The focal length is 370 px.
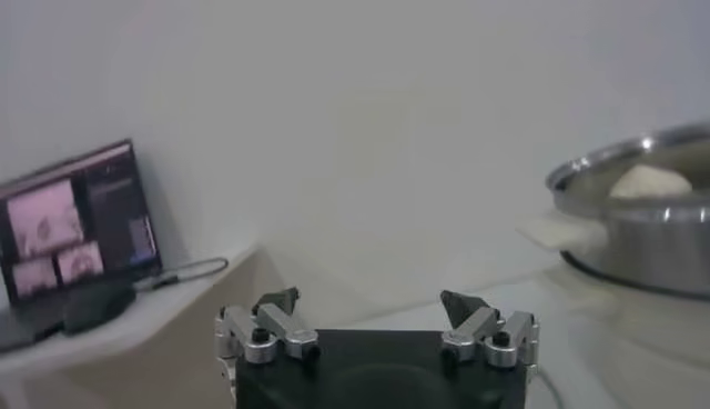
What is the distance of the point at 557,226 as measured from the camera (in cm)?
32.0

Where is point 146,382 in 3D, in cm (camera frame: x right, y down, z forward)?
(-46.5, 39.0, 80.0)

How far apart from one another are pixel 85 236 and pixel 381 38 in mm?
674

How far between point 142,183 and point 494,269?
67.5 centimetres

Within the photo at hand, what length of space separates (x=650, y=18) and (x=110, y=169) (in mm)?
971

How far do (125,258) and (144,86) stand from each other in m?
0.333

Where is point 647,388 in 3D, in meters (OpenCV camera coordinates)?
(0.247, 0.155, 0.307)

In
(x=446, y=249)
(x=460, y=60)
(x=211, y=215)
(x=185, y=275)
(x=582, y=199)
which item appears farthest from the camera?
(x=211, y=215)

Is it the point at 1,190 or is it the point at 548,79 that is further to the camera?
the point at 1,190

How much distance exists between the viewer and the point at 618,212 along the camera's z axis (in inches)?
10.55

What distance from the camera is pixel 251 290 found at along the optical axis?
28.76 inches

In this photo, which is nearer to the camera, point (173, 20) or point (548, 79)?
point (548, 79)

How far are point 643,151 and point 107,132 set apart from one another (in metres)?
0.890

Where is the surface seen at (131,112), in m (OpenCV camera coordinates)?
(-0.444, -0.183, 0.713)

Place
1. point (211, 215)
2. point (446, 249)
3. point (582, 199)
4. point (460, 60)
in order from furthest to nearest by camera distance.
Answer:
point (211, 215) > point (446, 249) > point (460, 60) > point (582, 199)

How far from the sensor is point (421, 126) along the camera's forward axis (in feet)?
2.107

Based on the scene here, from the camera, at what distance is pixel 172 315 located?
16.87 inches

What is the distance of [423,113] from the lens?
0.639m

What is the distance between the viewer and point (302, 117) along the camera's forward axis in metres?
0.668

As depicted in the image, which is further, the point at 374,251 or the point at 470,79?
the point at 374,251

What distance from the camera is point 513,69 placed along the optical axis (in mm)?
610

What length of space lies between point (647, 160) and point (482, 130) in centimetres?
26.1

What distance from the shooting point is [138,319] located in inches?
16.33
